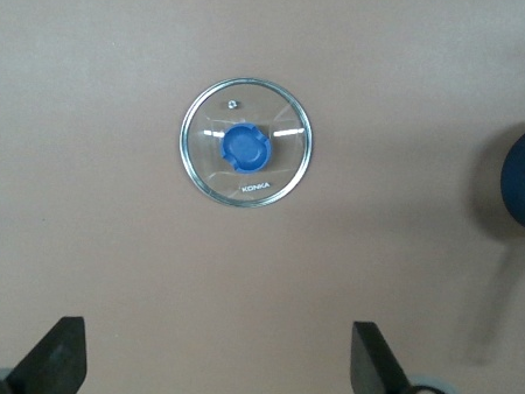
1. Along the gripper's pointing direction, would the blue knob lie beyond a 0.2 metres advance? Return a boolean.
true
2. Estimate the sideways and vertical offset of the blue knob from the gripper's line of sight. Answer in metres.
0.007 to the right; 0.063 up
